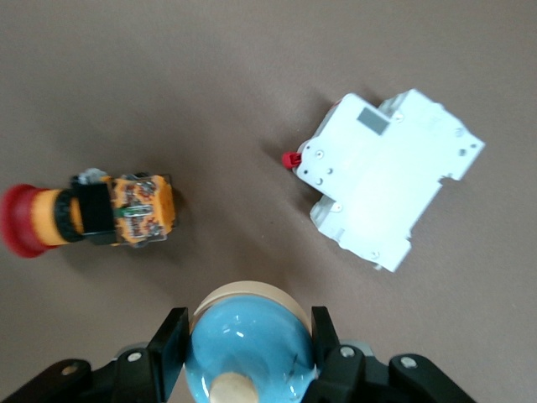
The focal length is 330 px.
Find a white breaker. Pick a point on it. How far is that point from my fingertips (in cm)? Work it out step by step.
Where the fingertips would meet: at (249, 321), depth ≈ 16.4 cm
White breaker: at (377, 163), depth ≈ 14.8 cm
Forward = object depth - fingertip depth = 14.8 - 16.4 = -1.6 cm
Right of the fingertips ≈ 6.0 cm
Down from the fingertips ≈ -7.8 cm
Total distance = √(forward² + right² + down²) = √((-1.6)² + 6.0² + (-7.8)²) = 10.0 cm
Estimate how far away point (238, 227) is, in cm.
18.8
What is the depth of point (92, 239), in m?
0.162
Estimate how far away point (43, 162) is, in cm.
18.4
